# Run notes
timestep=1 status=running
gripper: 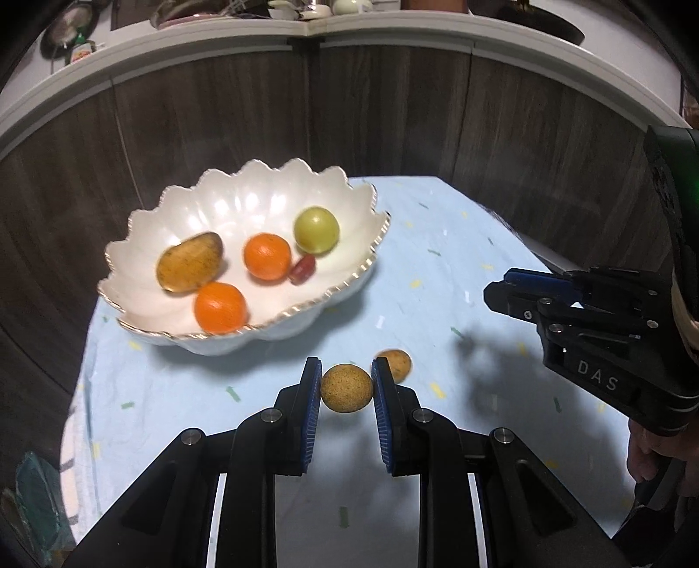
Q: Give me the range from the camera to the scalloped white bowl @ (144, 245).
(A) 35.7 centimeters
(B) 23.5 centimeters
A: B
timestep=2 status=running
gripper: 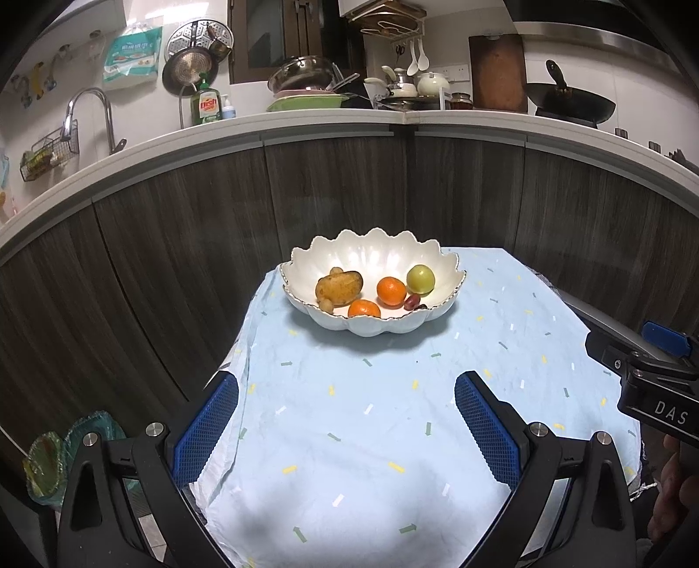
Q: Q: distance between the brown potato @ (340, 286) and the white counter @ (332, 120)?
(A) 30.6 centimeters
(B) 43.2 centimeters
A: B
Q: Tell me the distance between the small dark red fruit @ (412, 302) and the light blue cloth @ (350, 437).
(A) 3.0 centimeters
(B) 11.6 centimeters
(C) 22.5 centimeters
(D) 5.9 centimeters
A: C
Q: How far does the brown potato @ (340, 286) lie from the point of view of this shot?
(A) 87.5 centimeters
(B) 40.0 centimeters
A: B
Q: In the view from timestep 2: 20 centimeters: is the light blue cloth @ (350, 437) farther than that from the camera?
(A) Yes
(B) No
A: A
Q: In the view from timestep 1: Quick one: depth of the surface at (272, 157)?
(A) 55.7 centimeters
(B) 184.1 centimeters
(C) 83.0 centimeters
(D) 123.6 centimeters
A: A
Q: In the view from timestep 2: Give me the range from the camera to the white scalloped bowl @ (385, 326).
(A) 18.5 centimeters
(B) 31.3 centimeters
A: B
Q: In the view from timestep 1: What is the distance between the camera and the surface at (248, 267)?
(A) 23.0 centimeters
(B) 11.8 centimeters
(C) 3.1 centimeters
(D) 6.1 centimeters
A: A
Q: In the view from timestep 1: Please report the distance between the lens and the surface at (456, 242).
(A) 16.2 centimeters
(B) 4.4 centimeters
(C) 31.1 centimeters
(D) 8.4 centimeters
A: C
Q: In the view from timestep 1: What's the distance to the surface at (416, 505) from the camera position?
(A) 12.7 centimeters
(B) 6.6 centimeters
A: A
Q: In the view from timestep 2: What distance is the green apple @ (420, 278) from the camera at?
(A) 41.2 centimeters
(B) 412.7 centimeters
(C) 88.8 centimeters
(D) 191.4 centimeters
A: A
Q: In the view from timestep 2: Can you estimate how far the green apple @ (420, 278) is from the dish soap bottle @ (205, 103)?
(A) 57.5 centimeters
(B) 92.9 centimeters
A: B
